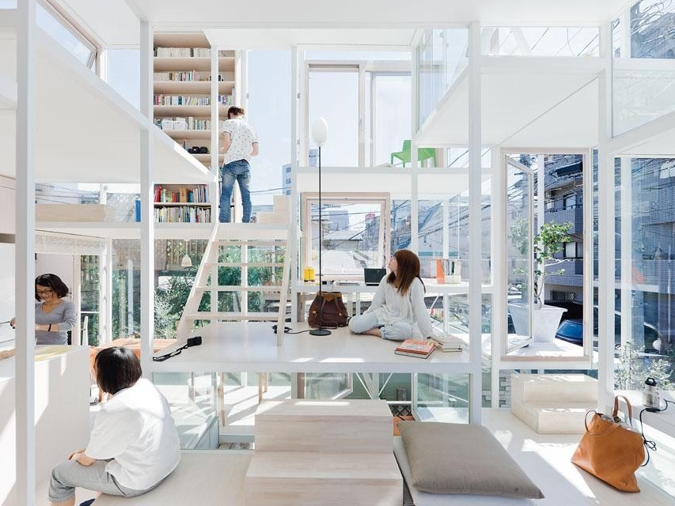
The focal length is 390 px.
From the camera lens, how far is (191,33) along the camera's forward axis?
5.60 m

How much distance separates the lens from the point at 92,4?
196 inches

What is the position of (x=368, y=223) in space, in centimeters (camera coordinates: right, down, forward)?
(42, -41, 536)

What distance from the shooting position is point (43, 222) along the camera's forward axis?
3.39m

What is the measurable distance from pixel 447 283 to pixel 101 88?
4022mm

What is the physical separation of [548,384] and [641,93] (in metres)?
2.78

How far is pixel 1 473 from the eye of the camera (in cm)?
218

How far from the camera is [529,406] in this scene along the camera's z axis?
3.94m

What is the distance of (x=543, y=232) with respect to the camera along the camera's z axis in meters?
4.62

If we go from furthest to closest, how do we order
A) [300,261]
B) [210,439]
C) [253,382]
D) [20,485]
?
[300,261] > [253,382] > [210,439] > [20,485]

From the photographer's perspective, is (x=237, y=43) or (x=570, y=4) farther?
(x=237, y=43)

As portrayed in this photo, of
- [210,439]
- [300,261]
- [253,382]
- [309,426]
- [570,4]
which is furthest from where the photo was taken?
[300,261]

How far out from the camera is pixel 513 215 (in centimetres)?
473

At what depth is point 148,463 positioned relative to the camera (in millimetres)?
1870

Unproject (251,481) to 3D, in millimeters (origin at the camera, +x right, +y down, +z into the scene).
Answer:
(-401, 1058, 1773)

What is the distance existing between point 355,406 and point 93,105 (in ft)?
7.08

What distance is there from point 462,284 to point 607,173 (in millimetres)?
1978

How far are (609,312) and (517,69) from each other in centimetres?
188

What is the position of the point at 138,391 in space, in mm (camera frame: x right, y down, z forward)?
(-1039, 726, 1979)

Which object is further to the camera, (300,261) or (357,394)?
(300,261)

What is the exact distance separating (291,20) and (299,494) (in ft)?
9.43

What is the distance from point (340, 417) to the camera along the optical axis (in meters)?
2.06

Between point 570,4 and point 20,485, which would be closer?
point 20,485
